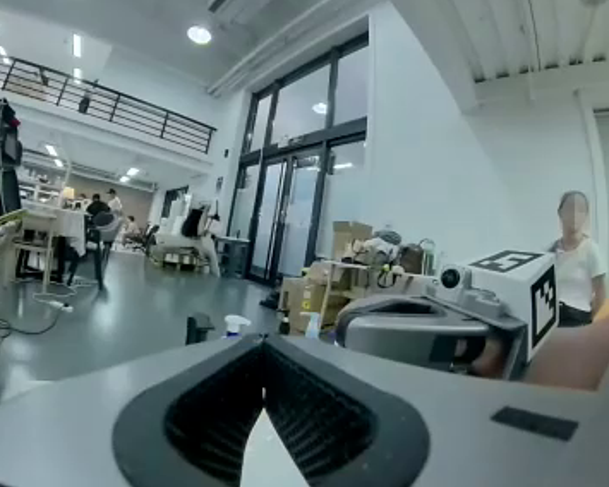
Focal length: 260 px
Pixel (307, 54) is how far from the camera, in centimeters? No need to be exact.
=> Pixel (307, 54) sits about 417 cm away.
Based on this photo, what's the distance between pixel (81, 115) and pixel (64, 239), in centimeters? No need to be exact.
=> I get 391 cm.
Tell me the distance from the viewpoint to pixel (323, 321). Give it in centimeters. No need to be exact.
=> It's roughly 256 cm from the lens.
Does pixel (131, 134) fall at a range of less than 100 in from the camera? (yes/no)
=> No
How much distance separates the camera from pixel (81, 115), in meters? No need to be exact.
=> About 3.74 m from the camera.
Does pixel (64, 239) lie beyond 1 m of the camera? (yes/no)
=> Yes
